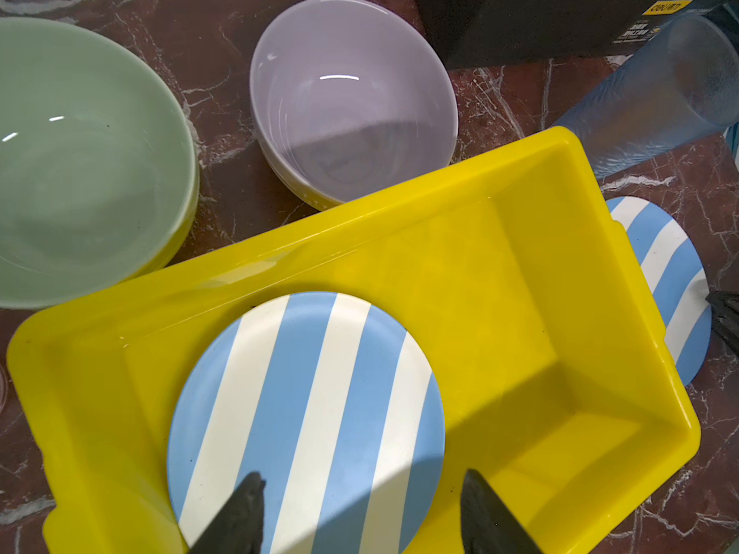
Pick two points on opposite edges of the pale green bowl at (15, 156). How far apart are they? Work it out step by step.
Real size ≈ 15.4 cm
Edge pixels: (23, 17), (23, 309)
Size in the image = 309 - 17 = 292 px
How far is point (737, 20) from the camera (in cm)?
48.2
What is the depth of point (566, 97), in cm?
41.3
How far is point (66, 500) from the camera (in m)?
0.155
